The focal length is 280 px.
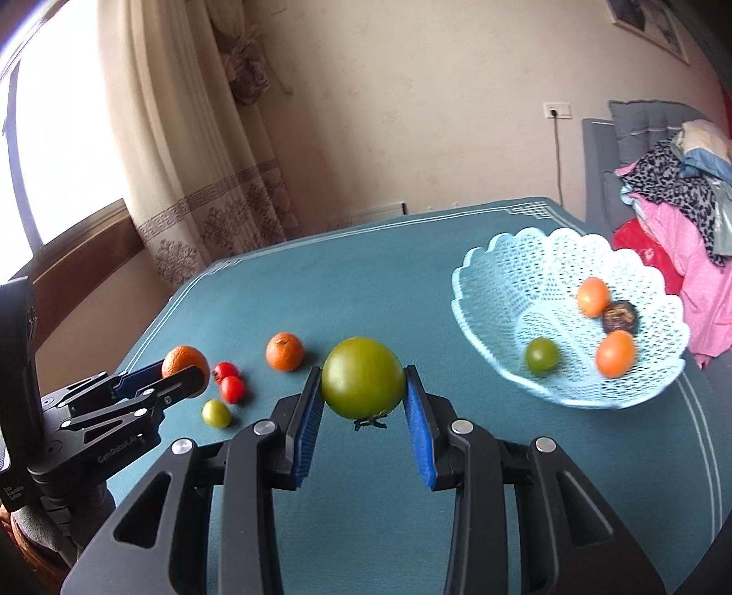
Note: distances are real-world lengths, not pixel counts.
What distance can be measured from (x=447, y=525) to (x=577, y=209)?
1.813 metres

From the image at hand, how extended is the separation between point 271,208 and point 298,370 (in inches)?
40.38

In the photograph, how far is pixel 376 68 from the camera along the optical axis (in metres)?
1.017

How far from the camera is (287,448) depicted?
0.233 ft

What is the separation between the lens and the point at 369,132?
121.9 centimetres

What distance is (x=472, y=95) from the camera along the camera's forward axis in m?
1.035

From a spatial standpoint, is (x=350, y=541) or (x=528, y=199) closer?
(x=350, y=541)

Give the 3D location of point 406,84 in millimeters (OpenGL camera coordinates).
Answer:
(212, 1053, -1054)

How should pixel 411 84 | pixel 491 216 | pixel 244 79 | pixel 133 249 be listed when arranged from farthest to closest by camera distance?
pixel 411 84
pixel 244 79
pixel 133 249
pixel 491 216

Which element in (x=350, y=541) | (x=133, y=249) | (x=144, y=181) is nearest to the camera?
(x=350, y=541)

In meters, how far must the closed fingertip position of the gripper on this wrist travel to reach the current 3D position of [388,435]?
0.094

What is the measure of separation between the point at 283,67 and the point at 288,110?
25.9 centimetres

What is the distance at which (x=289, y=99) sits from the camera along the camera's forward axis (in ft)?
3.703

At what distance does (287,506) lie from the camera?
0.533 feet

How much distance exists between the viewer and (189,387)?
0.157 meters

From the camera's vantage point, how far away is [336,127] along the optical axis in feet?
3.984

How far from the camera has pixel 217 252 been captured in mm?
809

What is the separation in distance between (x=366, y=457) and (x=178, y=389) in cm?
13.9

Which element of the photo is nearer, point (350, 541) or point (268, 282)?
point (350, 541)

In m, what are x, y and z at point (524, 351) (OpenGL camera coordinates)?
(0.126, -0.038, -0.191)

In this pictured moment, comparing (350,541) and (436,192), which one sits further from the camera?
(436,192)

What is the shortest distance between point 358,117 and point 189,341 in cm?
129.2

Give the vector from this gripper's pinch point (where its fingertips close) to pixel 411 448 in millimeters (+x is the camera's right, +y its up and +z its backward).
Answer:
(34, -68, -52)

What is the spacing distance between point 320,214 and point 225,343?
4.231 ft

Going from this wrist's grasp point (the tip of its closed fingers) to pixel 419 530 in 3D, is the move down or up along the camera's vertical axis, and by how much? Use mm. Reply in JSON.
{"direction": "down", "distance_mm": 107}

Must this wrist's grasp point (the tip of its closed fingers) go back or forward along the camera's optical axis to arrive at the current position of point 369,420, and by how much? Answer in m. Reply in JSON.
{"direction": "back", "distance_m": 0.024}

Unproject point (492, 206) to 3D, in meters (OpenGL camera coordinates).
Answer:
(0.245, 0.182, -0.473)
